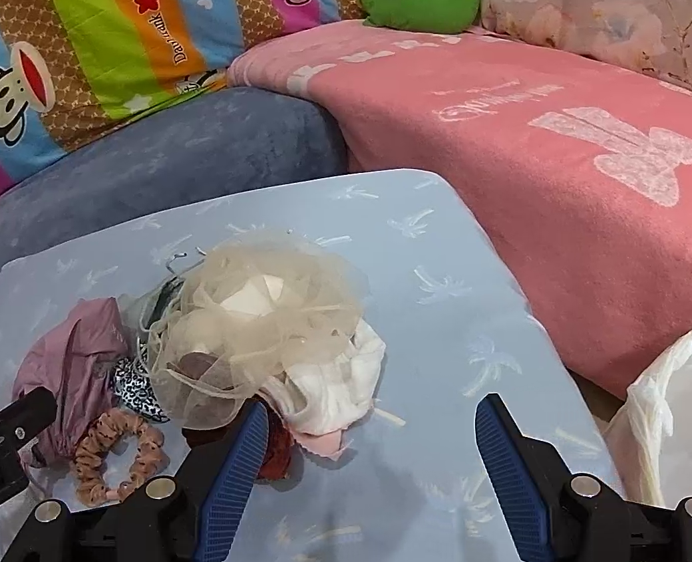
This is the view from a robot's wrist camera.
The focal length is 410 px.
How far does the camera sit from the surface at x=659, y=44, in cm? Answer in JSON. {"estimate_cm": 61.6}
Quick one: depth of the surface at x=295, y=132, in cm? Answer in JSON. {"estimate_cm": 71.7}
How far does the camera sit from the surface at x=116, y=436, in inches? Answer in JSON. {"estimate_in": 9.2}
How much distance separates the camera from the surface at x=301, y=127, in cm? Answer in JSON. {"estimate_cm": 71.9}
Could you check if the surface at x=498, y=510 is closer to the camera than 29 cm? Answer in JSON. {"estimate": true}
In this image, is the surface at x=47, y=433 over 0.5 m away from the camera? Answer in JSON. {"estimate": false}
